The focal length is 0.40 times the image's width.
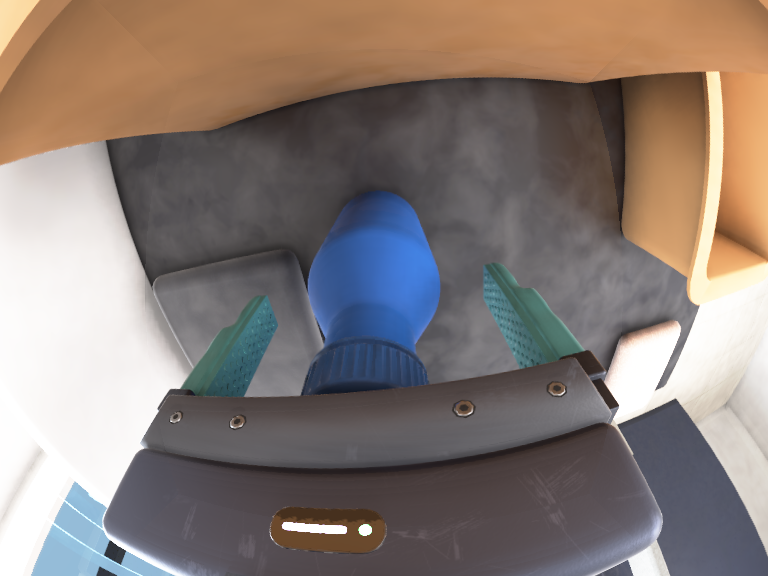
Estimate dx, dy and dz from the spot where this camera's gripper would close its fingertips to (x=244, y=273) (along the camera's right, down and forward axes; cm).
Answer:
(-11.9, -1.7, 9.7)

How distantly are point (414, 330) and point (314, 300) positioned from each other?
0.166 feet

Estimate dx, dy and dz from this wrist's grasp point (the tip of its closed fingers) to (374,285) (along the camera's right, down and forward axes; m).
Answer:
(0.001, -0.005, -0.031)

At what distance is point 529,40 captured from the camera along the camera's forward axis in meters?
0.098

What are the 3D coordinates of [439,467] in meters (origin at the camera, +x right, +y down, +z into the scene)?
(0.009, 0.031, 0.045)

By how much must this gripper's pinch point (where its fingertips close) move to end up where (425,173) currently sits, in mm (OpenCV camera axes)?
(39, -100, 86)

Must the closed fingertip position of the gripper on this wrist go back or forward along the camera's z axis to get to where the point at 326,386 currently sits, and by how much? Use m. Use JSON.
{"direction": "back", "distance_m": 0.076}

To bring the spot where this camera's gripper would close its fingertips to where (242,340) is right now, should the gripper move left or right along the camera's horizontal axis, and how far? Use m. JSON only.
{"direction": "left", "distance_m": 0.056}

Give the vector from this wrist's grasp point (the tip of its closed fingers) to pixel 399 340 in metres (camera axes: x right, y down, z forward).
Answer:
(0.010, 0.013, -0.051)

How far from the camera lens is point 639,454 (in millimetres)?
1585

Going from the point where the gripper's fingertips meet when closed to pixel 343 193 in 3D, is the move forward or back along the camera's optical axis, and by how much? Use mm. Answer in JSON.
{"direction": "forward", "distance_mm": 95}

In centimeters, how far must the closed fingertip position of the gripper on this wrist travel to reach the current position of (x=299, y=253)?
14.5

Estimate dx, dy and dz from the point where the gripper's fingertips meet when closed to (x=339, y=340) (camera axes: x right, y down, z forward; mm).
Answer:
(-9, 12, -60)

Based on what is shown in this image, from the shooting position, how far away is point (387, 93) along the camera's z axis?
208 mm

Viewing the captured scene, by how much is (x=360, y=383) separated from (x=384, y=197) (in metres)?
0.167

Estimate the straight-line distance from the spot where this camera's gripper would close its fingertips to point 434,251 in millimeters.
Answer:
134

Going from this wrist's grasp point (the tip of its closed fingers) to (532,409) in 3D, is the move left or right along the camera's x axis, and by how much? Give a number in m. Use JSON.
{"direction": "right", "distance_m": 0.034}

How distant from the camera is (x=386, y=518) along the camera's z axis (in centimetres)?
3.8

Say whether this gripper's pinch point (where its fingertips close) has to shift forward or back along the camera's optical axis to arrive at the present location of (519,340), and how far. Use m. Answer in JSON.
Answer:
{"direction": "back", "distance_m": 0.049}

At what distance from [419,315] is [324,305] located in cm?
4.1
